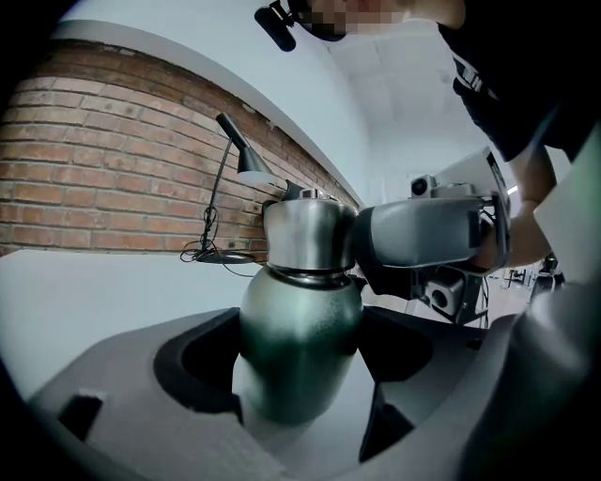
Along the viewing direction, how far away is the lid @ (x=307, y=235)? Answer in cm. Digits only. 7.6
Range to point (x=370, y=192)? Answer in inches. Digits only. 87.3
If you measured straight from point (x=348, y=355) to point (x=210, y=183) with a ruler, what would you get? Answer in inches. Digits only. 24.7
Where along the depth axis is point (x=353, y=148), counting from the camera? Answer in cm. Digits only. 139.2
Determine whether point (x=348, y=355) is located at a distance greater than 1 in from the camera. yes
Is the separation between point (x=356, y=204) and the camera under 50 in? no
